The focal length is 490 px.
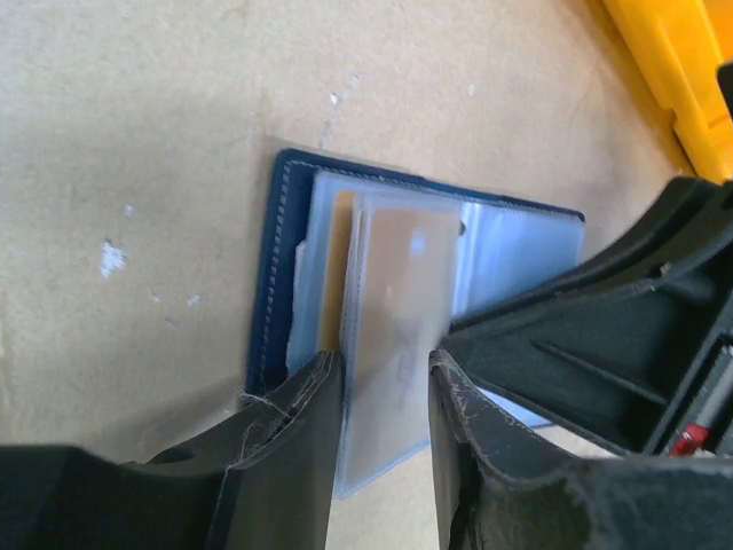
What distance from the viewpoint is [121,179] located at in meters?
0.125

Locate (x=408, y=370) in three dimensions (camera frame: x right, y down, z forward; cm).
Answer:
(1.5, 3.3, 17.1)

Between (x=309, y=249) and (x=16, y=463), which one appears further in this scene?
(x=309, y=249)

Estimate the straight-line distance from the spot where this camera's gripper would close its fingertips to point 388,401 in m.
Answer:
0.025

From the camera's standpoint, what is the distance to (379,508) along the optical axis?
0.634 ft

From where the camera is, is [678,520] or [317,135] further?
[317,135]

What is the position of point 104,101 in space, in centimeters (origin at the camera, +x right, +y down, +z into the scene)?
(-6.1, -4.0, 12.0)

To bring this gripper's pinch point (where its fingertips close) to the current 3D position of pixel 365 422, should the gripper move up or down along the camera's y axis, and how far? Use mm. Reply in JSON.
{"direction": "down", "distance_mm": 22}

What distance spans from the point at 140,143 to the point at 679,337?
172mm

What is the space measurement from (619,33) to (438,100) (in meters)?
0.140

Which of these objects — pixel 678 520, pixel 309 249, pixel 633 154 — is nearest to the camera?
pixel 678 520

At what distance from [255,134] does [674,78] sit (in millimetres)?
207

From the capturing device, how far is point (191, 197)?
135 millimetres

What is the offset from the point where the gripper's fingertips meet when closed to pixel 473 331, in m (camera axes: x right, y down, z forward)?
(0.033, -0.006, 0.026)

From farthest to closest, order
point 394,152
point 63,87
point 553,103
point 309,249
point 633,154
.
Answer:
point 633,154
point 553,103
point 394,152
point 309,249
point 63,87

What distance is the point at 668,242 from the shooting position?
0.570ft

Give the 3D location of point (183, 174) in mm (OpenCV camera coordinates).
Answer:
(-47, -26, 132)

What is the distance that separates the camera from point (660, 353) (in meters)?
0.160

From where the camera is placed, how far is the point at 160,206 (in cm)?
13.0

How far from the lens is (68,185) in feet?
0.388

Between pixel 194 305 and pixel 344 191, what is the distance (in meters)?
0.053

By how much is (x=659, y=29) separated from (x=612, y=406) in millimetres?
165

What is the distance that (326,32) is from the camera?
5.91 inches

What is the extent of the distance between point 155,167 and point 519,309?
0.130 metres

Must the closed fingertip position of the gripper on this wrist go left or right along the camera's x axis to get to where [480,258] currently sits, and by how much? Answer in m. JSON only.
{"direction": "right", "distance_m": 0.039}

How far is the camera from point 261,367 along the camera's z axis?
0.497 ft

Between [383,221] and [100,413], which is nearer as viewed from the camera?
[100,413]
